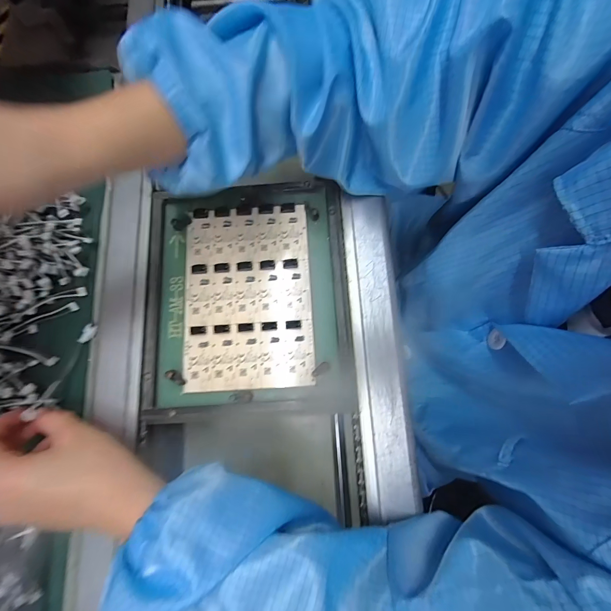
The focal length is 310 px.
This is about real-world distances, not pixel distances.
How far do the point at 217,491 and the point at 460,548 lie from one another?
0.172 metres

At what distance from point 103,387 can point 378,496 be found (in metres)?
0.279

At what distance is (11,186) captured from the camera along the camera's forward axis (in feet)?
0.530

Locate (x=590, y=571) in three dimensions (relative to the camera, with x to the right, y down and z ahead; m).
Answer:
(0.150, 0.140, 0.162)

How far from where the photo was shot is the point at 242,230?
336mm

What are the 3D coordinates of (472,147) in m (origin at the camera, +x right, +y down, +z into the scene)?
(0.130, -0.123, 0.239)

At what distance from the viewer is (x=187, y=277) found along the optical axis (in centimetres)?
32.7

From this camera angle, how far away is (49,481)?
207 millimetres

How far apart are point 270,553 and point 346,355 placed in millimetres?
164

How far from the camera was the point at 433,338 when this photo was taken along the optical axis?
35.5 cm

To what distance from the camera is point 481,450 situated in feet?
0.849

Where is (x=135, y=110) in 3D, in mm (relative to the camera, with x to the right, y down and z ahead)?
(-105, -121, 190)

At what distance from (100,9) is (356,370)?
0.661 m

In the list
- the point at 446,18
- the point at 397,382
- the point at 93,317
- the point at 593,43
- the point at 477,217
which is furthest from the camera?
the point at 93,317

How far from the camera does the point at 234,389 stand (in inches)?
11.82

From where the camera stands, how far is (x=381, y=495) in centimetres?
27.2

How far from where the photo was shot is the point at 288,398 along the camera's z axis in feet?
0.979

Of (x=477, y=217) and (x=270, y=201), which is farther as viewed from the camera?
(x=270, y=201)

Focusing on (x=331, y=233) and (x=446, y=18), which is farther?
(x=331, y=233)

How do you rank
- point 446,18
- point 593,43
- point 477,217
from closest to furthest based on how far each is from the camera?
point 593,43
point 446,18
point 477,217

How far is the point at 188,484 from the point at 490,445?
0.241 metres

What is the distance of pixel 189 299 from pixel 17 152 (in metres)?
0.180

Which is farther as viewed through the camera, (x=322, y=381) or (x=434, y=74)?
(x=322, y=381)
